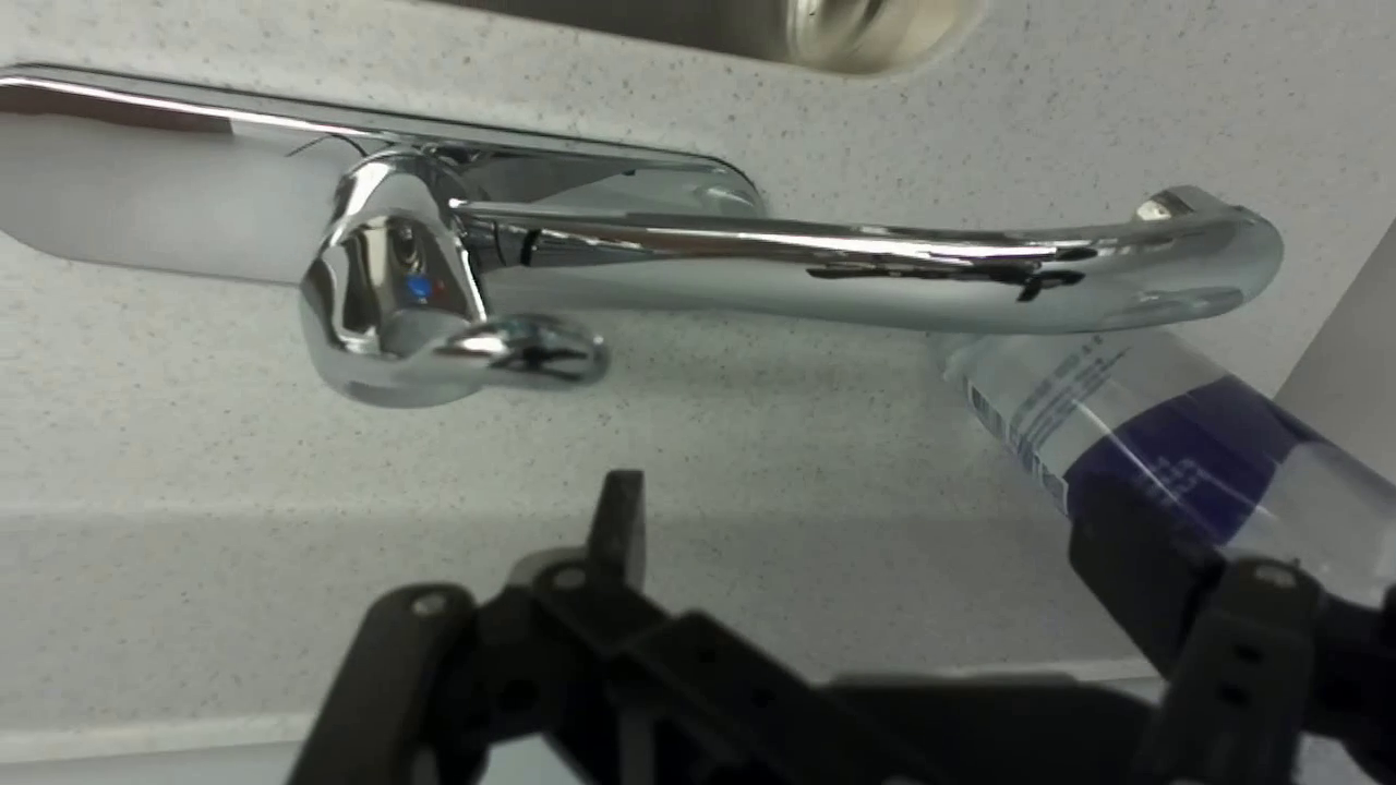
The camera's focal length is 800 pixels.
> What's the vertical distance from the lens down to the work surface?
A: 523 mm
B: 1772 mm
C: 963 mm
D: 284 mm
D: 284 mm
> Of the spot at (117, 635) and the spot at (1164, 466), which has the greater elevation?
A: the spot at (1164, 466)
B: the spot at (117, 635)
A: the spot at (1164, 466)
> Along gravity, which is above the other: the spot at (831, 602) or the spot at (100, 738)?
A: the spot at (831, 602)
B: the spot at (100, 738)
B: the spot at (100, 738)
